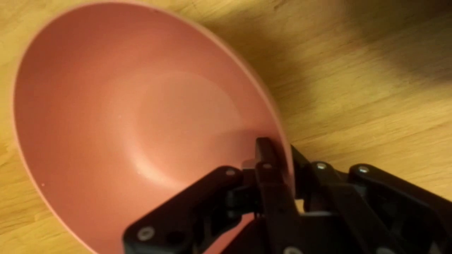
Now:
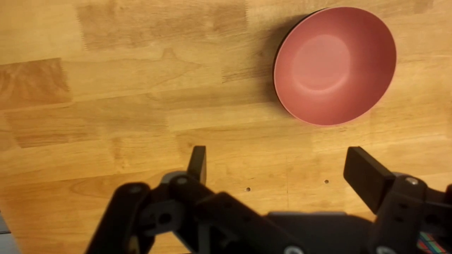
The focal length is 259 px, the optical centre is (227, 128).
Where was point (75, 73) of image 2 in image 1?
out of view
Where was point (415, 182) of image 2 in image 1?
on the gripper
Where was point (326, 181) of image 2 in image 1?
out of view
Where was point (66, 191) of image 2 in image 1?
out of view
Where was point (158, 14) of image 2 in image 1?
out of view
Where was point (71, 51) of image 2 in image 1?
out of view
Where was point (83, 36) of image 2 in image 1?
out of view
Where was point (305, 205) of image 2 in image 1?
out of view
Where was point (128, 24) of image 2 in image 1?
out of view
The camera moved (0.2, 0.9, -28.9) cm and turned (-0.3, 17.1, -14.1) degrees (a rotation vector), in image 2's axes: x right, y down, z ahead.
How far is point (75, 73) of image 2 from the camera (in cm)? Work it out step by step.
Same point in image 1: out of view, so can't triangulate
Depth by eye ≈ 44.8 cm
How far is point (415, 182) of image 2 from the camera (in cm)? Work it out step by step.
Same point in image 1: it moves with the camera, so can't triangulate
Depth by eye ≈ 11.3 cm
